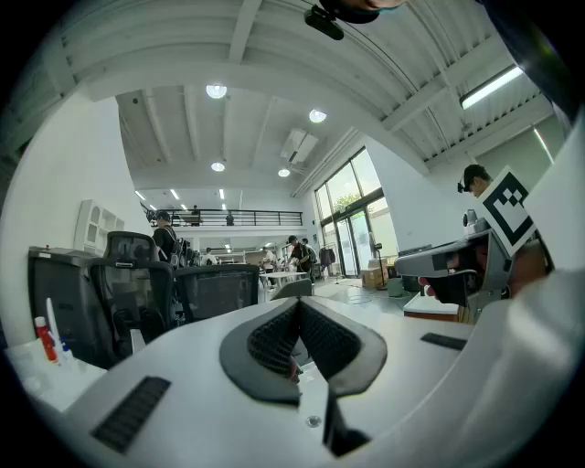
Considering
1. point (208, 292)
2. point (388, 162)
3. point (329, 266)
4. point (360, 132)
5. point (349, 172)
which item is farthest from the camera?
point (329, 266)

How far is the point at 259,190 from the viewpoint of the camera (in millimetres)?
6128

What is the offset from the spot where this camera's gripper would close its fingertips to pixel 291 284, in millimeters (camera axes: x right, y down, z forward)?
(-33, 330, 843)

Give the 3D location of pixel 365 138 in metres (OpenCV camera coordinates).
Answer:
(2.320, -3.071, 3.758)

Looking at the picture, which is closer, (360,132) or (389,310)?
(389,310)

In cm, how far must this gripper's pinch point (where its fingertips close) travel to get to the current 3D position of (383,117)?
243.5

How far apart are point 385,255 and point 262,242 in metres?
4.786

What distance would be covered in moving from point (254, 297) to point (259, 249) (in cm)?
537.2

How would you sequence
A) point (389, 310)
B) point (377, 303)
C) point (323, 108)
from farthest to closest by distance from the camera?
point (377, 303) > point (389, 310) > point (323, 108)

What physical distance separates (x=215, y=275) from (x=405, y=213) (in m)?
4.036

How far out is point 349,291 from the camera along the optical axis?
10.577ft

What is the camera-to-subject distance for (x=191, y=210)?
471.6cm

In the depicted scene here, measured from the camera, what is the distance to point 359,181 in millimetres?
4433

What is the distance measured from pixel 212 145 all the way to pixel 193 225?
319.0cm

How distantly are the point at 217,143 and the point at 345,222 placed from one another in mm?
5658

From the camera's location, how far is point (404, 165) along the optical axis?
2823 millimetres

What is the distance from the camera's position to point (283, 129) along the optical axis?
4115 millimetres

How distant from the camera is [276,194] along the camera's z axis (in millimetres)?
6547

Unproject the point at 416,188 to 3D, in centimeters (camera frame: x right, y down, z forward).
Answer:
(295.8, -104.2, 264.1)

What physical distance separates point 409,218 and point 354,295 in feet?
7.663

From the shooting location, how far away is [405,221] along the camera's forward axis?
296.4 centimetres

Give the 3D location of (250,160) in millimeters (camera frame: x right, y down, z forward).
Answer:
(-1826, -2976, 5259)

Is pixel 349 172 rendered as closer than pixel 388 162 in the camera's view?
No

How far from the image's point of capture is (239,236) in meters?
5.428

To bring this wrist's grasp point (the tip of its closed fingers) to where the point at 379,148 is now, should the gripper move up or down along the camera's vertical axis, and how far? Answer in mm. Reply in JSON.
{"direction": "up", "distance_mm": 2534}

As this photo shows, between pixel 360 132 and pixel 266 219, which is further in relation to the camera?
pixel 266 219

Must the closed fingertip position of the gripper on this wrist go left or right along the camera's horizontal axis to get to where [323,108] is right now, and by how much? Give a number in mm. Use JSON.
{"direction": "right", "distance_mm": 282}
